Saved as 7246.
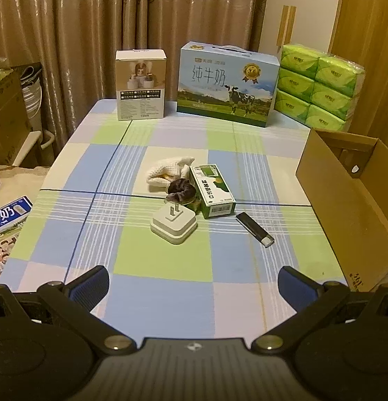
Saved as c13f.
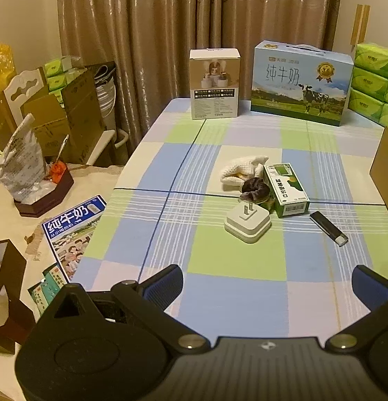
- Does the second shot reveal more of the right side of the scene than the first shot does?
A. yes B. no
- B. no
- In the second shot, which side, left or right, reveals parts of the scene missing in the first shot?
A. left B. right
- A. left
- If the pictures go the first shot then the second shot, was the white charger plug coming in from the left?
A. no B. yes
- B. yes
